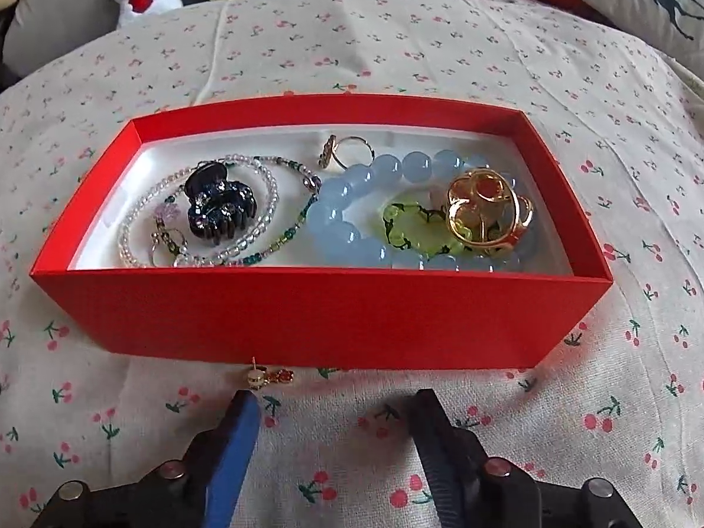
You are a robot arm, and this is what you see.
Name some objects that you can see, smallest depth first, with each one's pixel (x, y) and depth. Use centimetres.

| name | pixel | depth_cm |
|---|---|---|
| red box | [298, 316] | 10.0 |
| gold ring | [476, 198] | 10.4 |
| light blue bead bracelet | [338, 240] | 11.0 |
| black hair claw clip | [220, 207] | 11.3 |
| gold ring | [162, 238] | 12.1 |

